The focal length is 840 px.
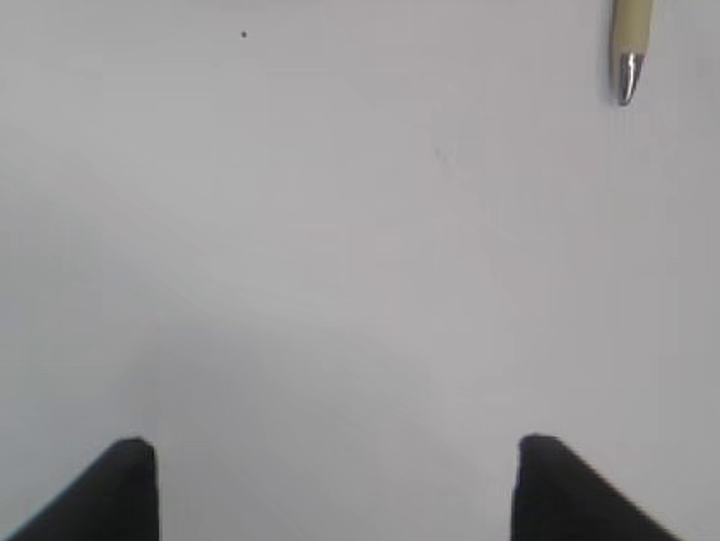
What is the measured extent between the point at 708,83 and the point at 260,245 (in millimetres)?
168

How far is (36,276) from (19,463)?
5.3 cm

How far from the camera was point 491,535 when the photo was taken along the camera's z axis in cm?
28.8

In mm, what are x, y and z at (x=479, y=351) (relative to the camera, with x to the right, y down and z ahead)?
(40, 27, 281)

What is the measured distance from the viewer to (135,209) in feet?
0.789

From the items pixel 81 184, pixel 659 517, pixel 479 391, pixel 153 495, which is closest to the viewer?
pixel 153 495

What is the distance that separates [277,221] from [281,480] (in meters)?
0.081

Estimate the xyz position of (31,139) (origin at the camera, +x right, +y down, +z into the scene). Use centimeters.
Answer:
(-9.1, -3.6, 23.0)

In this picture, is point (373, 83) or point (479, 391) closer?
point (373, 83)

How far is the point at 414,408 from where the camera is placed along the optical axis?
0.275 m

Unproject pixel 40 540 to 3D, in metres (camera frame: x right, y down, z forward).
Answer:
(-0.034, 0.028, 0.088)

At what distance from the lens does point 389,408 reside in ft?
0.891

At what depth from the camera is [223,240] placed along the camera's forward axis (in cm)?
24.9

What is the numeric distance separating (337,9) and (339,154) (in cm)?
4.3

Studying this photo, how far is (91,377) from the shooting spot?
0.240m

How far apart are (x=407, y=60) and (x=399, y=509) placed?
14.4cm

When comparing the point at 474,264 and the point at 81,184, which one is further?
the point at 474,264

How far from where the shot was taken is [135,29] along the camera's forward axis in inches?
9.32

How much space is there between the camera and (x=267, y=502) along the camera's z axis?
0.855 ft

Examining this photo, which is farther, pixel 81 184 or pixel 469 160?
pixel 469 160

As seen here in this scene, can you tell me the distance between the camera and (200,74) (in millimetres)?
243

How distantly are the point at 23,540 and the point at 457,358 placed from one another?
0.663 feet

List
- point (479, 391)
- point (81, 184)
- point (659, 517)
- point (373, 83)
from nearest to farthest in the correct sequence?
point (81, 184), point (373, 83), point (479, 391), point (659, 517)
